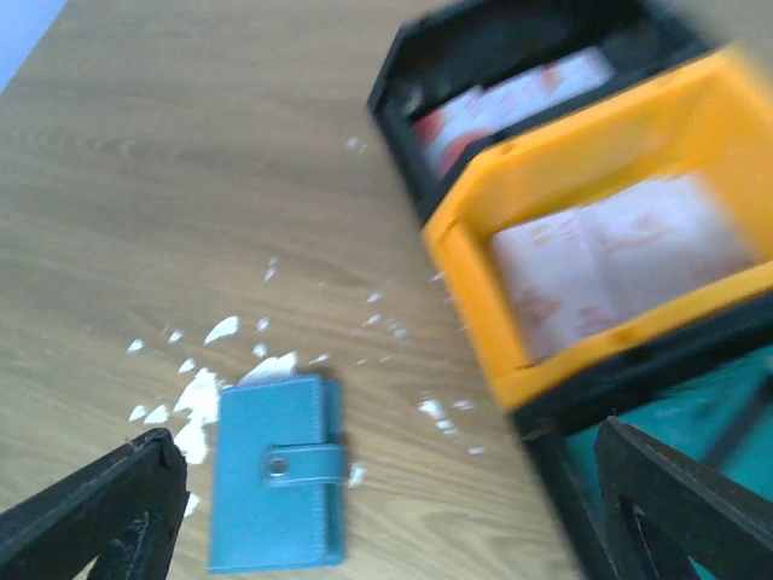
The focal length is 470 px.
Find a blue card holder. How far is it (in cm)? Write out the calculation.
Pixel: (280, 458)
Endpoints: (214, 473), (344, 477)
Size in the image = sqrt((344 - 214)**2 + (477 - 473)**2) = 130 px
True size ~ 7.9 cm
Distance from the camera = focal length * true size / size in the image = 470 * 7.9 / 130 = 28.6 cm
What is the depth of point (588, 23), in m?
0.333
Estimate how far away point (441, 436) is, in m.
0.275
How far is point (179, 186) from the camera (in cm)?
40.9
